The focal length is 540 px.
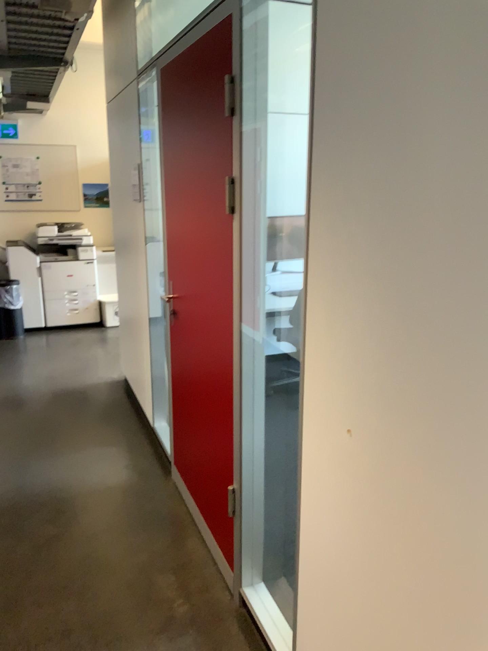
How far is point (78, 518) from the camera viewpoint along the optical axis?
8.59 feet

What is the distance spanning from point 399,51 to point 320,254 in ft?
1.57

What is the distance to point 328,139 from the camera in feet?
4.04

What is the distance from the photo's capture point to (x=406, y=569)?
1.08 meters

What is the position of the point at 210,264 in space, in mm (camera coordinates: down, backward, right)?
(-210, -2113, -125)

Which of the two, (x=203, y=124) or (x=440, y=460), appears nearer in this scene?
(x=440, y=460)

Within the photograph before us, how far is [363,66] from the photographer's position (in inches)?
41.9

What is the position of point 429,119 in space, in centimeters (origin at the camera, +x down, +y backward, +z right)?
(-33, -91, 31)

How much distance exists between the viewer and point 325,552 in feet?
4.58

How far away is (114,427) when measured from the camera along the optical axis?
11.8 feet

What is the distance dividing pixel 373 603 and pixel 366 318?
25.1 inches

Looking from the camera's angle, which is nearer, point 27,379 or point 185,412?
point 185,412

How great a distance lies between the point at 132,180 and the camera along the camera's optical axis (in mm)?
3238

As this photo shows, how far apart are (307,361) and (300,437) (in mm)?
226

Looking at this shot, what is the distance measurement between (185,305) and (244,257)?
75cm

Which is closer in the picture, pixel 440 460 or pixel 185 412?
pixel 440 460

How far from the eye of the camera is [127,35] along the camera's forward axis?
3.09 meters

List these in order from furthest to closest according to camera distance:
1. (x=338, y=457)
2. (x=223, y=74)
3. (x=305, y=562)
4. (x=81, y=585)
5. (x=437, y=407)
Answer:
(x=81, y=585)
(x=223, y=74)
(x=305, y=562)
(x=338, y=457)
(x=437, y=407)

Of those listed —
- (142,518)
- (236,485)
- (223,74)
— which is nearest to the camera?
(223,74)

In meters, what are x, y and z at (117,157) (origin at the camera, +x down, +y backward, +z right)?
(-0.97, -3.27, -0.76)

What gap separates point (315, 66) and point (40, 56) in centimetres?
263

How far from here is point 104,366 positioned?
4715mm

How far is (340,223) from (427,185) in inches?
11.4
